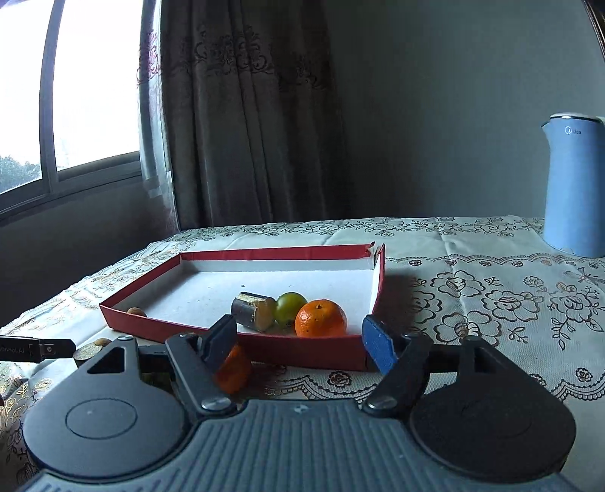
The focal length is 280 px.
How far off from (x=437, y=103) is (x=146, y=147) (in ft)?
3.670

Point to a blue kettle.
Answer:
(575, 189)

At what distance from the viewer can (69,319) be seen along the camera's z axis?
12.66 inches

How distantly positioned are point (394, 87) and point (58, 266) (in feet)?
4.901

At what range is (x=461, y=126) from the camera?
2.993ft

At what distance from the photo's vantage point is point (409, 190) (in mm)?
1153

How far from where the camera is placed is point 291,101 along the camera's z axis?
1.115 meters

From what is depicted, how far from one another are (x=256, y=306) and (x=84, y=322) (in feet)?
0.925

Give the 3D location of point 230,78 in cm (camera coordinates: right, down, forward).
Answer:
(-24.2, -60.9, 84.2)

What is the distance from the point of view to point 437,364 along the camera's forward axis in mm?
80

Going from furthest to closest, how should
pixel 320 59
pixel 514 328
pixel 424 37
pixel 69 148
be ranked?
pixel 320 59
pixel 424 37
pixel 69 148
pixel 514 328

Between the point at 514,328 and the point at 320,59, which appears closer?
the point at 514,328

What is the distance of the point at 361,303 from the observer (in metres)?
0.292

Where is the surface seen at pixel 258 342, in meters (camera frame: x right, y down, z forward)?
(-0.032, 0.071, 0.212)

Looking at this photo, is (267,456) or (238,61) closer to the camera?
(267,456)

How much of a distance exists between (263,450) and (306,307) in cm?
19.6

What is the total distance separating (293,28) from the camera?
3.354ft

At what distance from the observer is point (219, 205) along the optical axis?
87.2 cm
